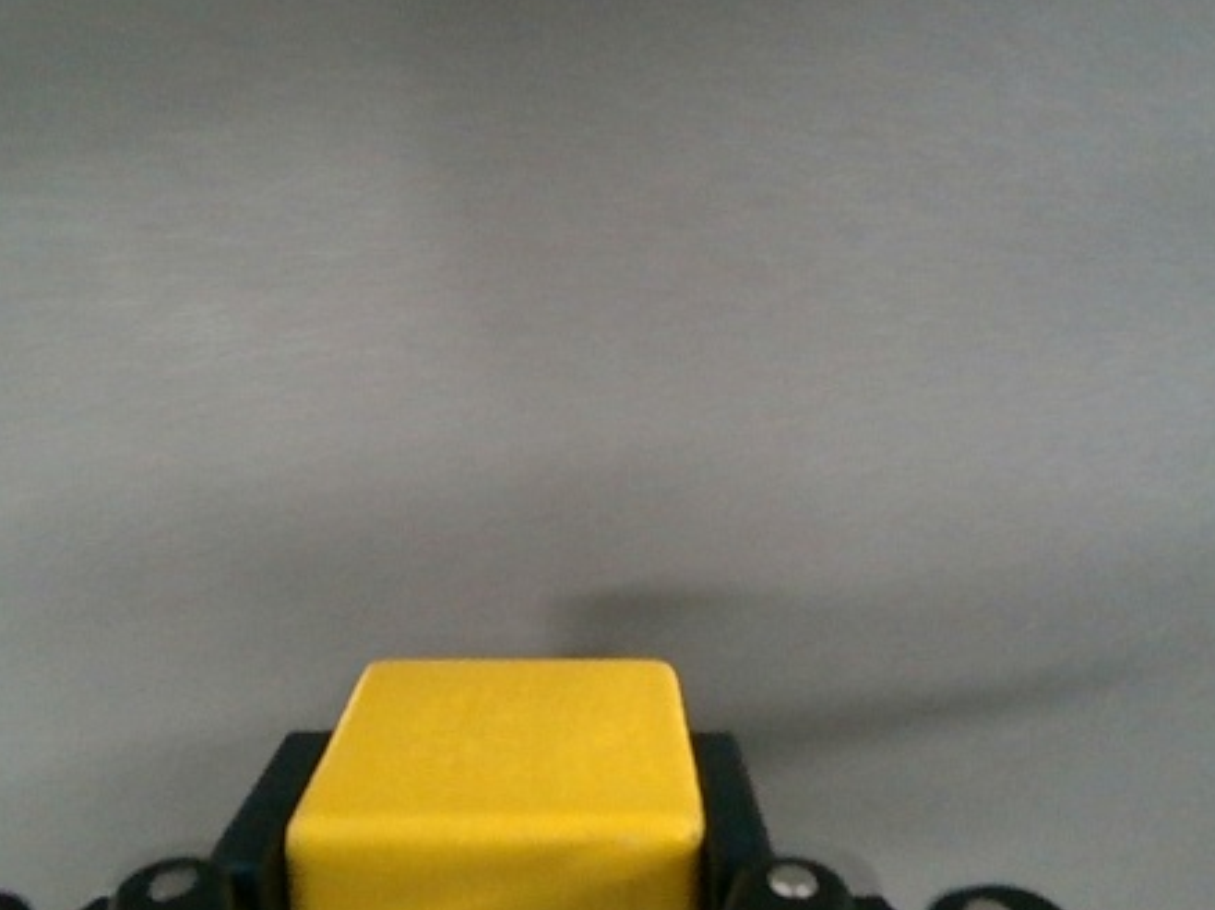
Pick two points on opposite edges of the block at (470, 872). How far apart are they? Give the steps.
Physical size ≈ 4.8 cm
Edge pixels: (289, 872), (696, 872)
Size in pixels = 696 - 289 = 407 px
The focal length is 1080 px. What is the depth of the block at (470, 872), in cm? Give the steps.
Depth = focal length · physical size / size in pixels = 1080 · 4.8 / 407 = 12.7 cm
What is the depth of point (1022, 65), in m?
0.191
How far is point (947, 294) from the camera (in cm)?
19.7
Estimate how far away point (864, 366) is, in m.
0.200
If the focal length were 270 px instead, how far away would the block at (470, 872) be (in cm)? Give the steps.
Depth = focal length · physical size / size in pixels = 270 · 4.8 / 407 = 3.2 cm
